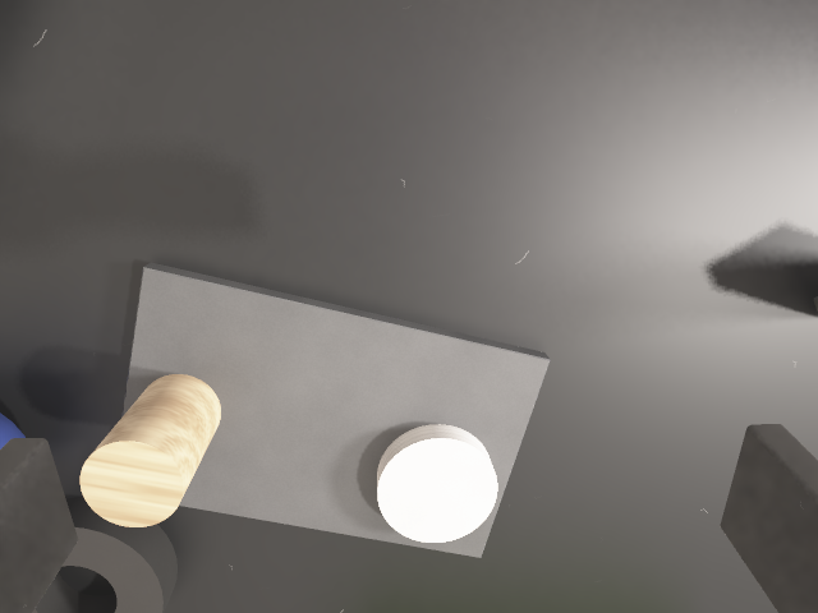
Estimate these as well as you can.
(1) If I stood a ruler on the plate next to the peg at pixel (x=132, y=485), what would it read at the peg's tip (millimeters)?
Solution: 49
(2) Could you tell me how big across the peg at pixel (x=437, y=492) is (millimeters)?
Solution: 47
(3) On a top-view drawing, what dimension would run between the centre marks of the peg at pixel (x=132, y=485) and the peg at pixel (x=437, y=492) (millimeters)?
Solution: 103
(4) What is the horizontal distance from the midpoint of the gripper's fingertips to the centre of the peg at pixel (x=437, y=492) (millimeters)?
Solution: 84
